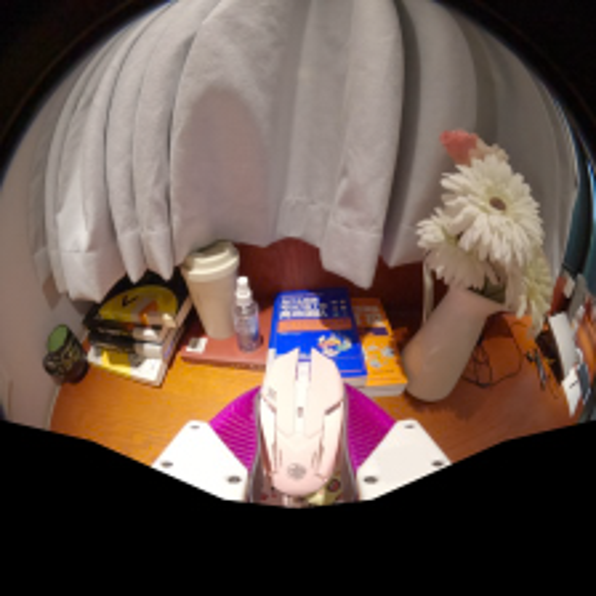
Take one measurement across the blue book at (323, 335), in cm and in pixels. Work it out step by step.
Real span ≈ 14.6 cm
Edges: (270, 335), (357, 335)
Span in pixels = 357 − 270 = 87 px
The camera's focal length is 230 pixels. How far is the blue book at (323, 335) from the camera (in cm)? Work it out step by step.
Depth = focal length × real span / span in pixels = 230 × 14.6 / 87 = 38.6 cm
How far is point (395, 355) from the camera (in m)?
0.366
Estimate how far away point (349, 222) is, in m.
0.239
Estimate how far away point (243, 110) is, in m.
0.188
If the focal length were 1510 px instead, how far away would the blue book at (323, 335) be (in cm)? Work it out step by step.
Depth = focal length × real span / span in pixels = 1510 × 14.6 / 87 = 253.4 cm
